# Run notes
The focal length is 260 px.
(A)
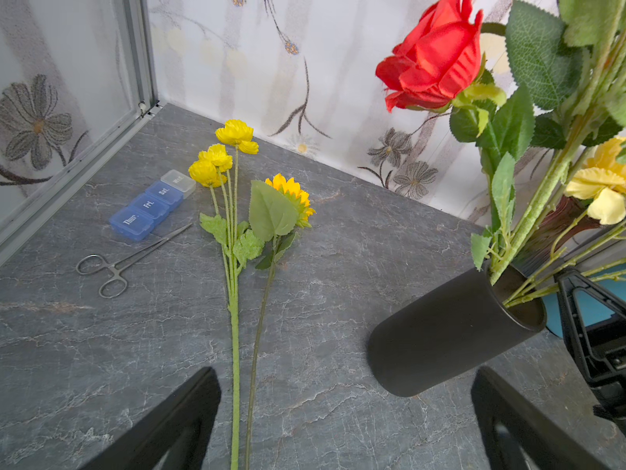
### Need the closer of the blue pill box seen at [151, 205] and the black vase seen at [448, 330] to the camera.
The black vase.

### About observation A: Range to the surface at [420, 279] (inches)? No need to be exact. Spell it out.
Nineteen inches.

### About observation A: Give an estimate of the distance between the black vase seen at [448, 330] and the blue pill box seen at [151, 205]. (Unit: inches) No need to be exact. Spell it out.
Fifteen inches.

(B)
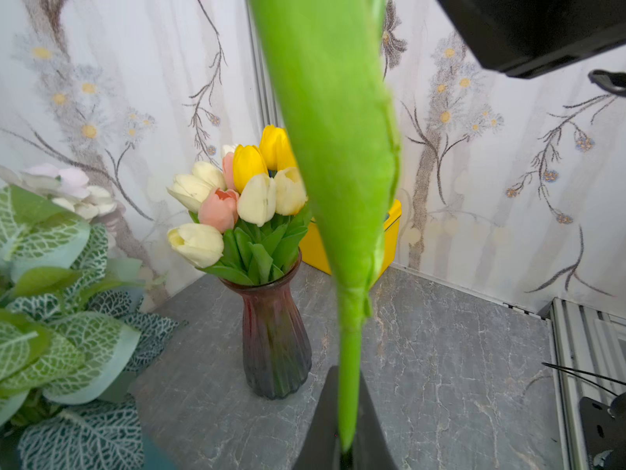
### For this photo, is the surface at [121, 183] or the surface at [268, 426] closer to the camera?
The surface at [268, 426].

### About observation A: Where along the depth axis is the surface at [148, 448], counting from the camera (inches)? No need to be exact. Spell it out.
Three inches.

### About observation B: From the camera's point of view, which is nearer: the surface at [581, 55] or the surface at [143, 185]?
The surface at [581, 55].

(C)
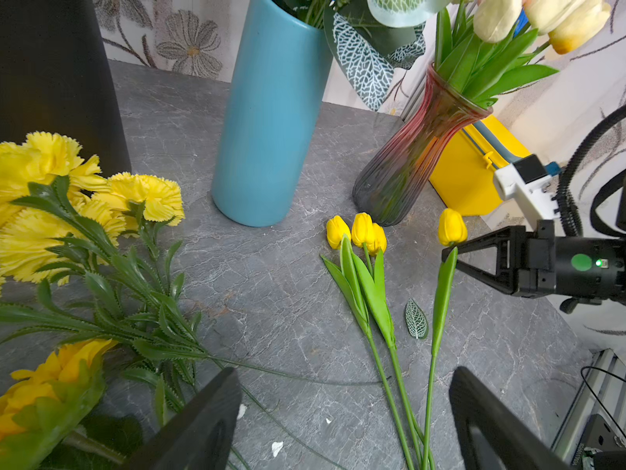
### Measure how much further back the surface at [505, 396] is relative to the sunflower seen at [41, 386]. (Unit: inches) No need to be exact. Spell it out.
Seven inches.

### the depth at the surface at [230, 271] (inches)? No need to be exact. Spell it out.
Twelve inches.

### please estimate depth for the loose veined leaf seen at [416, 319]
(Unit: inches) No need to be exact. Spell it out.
Fourteen inches.

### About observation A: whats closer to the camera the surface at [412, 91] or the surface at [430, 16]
The surface at [430, 16].

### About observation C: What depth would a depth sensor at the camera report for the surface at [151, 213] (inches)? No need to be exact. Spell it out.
Ten inches.

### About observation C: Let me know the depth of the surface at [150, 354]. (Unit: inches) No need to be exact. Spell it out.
Eight inches.

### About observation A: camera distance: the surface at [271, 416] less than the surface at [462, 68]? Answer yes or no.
No.

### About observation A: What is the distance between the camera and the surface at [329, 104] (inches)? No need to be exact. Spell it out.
Twenty-one inches.

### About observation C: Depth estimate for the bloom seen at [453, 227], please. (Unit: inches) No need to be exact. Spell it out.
Twelve inches.

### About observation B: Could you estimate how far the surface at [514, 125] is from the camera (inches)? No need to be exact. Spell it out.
Seventeen inches.

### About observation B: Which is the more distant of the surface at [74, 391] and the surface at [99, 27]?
The surface at [99, 27].

